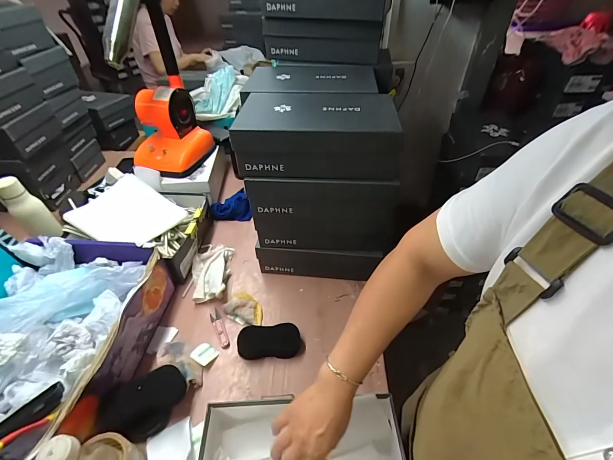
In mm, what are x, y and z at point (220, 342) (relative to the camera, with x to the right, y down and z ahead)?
(-183, 239, 662)

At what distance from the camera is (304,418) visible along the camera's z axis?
1.343ft

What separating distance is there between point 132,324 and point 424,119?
3.739 feet

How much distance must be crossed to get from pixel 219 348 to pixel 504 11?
1.243m

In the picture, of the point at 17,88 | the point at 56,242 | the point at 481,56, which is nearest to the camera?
the point at 56,242

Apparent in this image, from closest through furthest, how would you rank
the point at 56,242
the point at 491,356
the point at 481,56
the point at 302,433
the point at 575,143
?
the point at 575,143, the point at 491,356, the point at 302,433, the point at 56,242, the point at 481,56

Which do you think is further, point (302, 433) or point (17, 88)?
point (17, 88)

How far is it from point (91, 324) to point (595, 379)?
70.9 cm

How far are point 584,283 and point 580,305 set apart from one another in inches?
0.57

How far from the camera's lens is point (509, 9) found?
3.128ft

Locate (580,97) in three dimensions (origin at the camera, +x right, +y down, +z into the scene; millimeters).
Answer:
(925, -448, 1048)

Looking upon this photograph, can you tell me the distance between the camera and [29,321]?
0.565m

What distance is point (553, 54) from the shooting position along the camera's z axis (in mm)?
1046

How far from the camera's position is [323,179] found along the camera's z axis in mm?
590

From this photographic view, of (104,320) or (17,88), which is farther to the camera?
(17,88)

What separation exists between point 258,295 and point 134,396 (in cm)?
30.7

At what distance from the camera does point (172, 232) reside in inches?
32.06

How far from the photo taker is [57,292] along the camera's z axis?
59.7 centimetres

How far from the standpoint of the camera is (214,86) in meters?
1.124

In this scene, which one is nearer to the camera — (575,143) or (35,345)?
(575,143)

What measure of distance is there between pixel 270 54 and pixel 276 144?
1.375 ft

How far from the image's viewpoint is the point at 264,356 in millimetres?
639

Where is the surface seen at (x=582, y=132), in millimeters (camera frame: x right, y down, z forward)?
(191, -68, 215)
